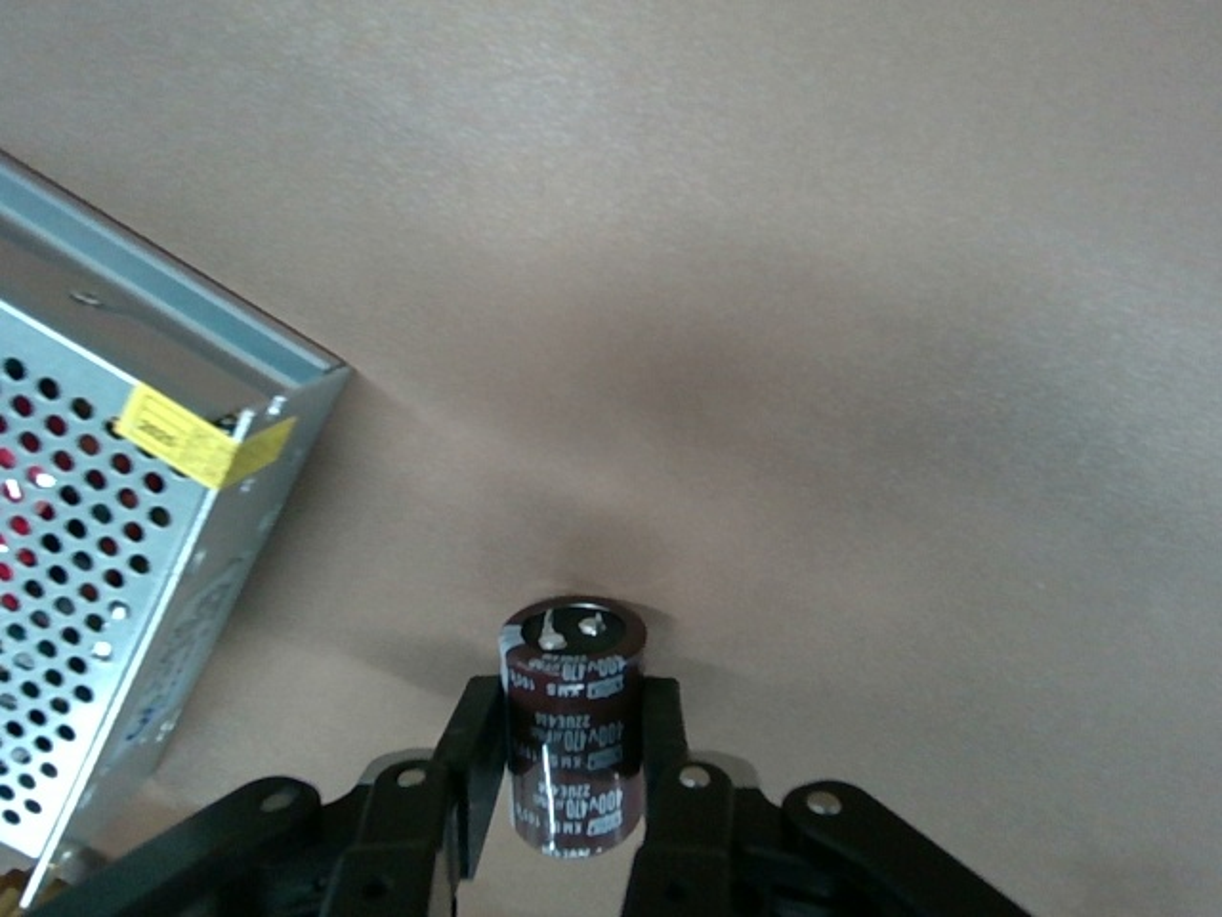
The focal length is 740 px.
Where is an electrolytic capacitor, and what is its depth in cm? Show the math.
Position in the image: (575, 717)
Edge pixels: (572, 597), (572, 856)
Size in pixels = 856 - 597 = 259 px
Physical size ≈ 5.2 cm
Depth = focal length × physical size / size in pixels = 740 × 5.2 / 259 = 14.9 cm
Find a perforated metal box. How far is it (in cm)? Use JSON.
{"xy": [115, 575], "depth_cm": 13.1}
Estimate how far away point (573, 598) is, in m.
0.162
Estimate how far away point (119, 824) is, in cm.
19.6
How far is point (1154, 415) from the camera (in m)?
0.142
